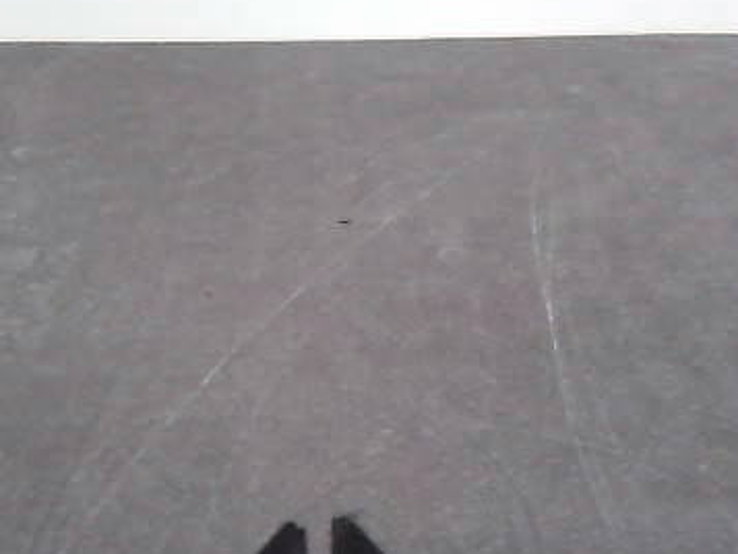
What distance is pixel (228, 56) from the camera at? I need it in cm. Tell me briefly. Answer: The estimated depth of pixel (228, 56) from the camera is 66.3 centimetres.
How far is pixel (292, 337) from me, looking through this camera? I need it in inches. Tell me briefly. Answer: From the lens, pixel (292, 337) is about 14.5 inches away.
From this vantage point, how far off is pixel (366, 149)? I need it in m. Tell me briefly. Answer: Pixel (366, 149) sits 0.531 metres from the camera.
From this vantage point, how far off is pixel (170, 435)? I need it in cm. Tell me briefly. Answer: Pixel (170, 435) lies at roughly 31.4 centimetres from the camera.
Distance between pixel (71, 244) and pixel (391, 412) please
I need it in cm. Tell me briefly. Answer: Pixel (71, 244) and pixel (391, 412) are 18.2 centimetres apart.
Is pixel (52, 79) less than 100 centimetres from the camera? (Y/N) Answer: Y
